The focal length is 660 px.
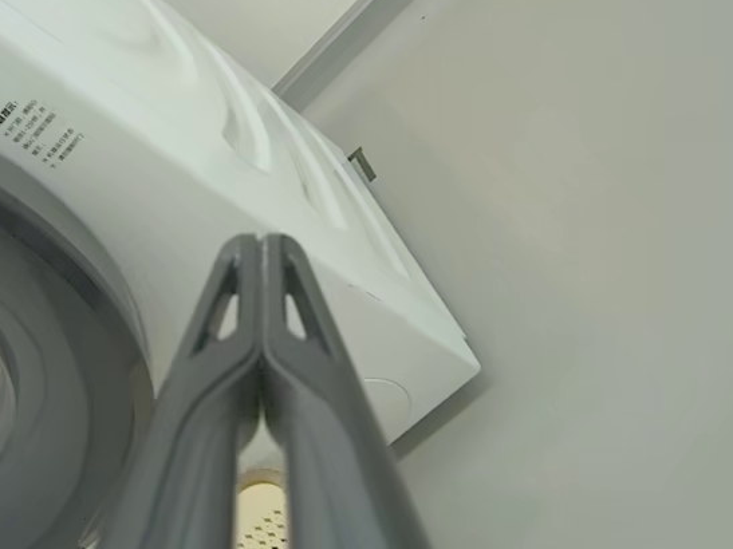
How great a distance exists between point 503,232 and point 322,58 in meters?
0.516

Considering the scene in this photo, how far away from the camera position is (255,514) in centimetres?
56.0

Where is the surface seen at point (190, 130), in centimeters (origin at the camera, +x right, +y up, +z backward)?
(-11.6, 9.6, -42.6)

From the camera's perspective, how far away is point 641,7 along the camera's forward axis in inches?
27.83

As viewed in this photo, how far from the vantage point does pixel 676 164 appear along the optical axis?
601 mm

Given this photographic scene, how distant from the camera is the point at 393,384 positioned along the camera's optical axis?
1.823ft

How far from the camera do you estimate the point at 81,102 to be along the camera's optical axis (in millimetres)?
328

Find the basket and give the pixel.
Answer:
[256,542]

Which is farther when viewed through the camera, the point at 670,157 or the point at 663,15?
the point at 663,15

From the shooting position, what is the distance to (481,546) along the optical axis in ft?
1.800

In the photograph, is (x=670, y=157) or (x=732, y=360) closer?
(x=732, y=360)

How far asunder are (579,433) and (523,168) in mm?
276

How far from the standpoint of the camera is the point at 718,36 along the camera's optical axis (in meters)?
0.632

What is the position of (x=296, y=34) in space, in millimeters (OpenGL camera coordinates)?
(-100, 359, -957)

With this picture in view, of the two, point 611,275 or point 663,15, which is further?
point 663,15

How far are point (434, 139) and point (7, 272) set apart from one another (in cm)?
57.1

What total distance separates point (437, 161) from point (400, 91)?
17.3 cm

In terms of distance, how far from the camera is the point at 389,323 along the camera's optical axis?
1.682 feet
